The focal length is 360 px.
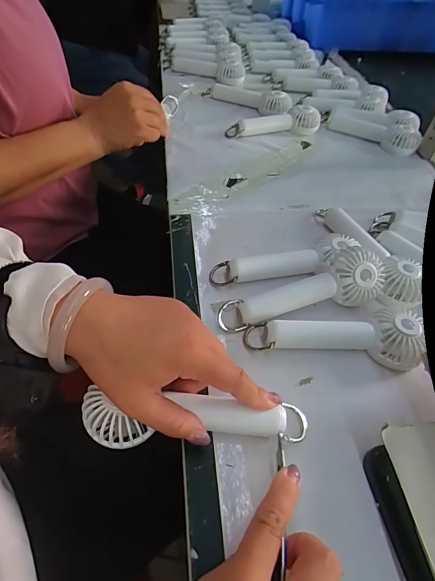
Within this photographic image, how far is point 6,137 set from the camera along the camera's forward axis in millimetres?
405

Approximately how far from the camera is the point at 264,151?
1.816ft

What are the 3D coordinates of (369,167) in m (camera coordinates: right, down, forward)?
(0.229, -0.185, 0.540)

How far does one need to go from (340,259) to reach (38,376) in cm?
27.7

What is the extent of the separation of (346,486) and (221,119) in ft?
1.827

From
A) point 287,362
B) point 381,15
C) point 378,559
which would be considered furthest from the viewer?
point 381,15

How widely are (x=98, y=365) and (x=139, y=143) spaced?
1.221 ft

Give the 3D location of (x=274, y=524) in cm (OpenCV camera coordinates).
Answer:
(3.2, 13.1, 20.1)

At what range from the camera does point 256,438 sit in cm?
26.8

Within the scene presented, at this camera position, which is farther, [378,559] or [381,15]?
[381,15]

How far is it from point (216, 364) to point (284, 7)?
1193mm

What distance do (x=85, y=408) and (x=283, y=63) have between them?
800 mm

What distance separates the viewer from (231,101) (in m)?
0.655

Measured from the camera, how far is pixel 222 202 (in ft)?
1.509

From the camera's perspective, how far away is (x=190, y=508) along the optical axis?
0.240 metres

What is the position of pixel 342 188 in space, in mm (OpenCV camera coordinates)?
(173, -141, 494)

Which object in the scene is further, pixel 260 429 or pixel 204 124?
pixel 204 124

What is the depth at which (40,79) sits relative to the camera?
40.4cm

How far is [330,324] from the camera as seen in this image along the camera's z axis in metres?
0.326

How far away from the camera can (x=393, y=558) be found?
9.06 inches

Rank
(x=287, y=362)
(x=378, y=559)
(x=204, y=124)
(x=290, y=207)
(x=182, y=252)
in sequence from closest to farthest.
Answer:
(x=378, y=559) < (x=287, y=362) < (x=182, y=252) < (x=290, y=207) < (x=204, y=124)

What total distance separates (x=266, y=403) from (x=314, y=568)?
9.9 centimetres

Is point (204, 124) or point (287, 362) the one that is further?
point (204, 124)
